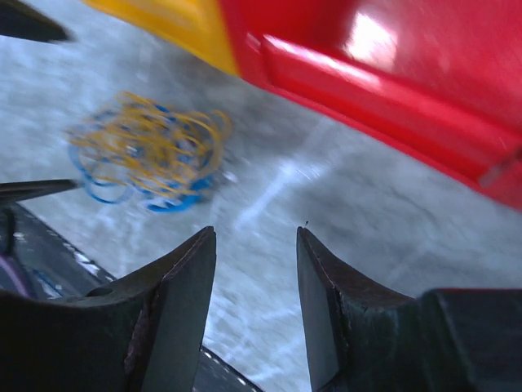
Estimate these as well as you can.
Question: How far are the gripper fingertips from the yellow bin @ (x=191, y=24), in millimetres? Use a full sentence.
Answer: The straight-line distance between the gripper tips and the yellow bin @ (x=191, y=24) is 95 millimetres.

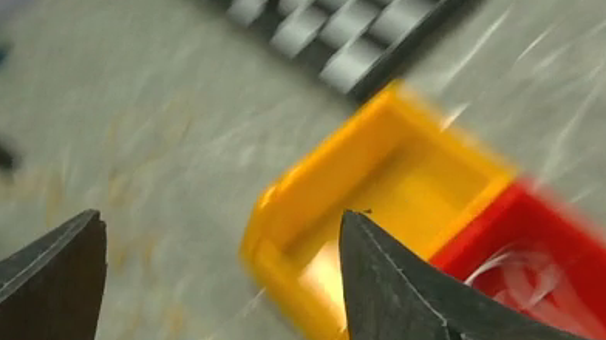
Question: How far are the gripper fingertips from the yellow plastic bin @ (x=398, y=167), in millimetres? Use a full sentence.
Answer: The straight-line distance between the gripper tips and the yellow plastic bin @ (x=398, y=167) is 399 millimetres.

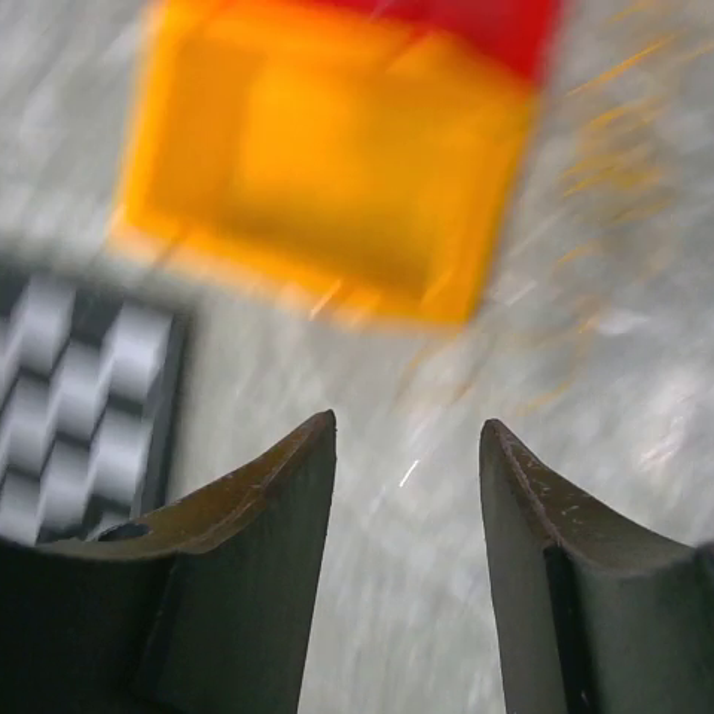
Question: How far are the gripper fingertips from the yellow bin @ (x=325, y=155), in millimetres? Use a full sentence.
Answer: The straight-line distance between the gripper tips and the yellow bin @ (x=325, y=155) is 241 millimetres.

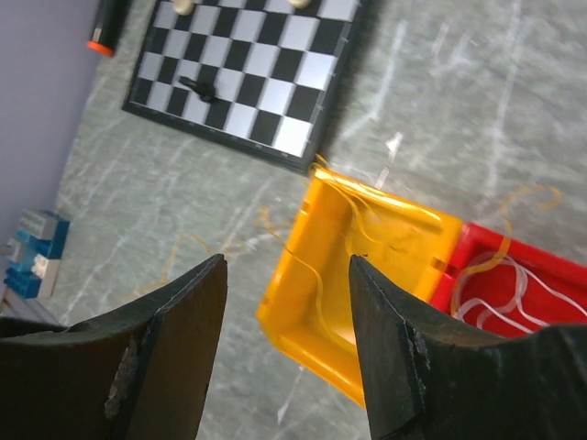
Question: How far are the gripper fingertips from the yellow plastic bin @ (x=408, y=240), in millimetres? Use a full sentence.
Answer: The straight-line distance between the gripper tips and the yellow plastic bin @ (x=408, y=240) is 212 millimetres.

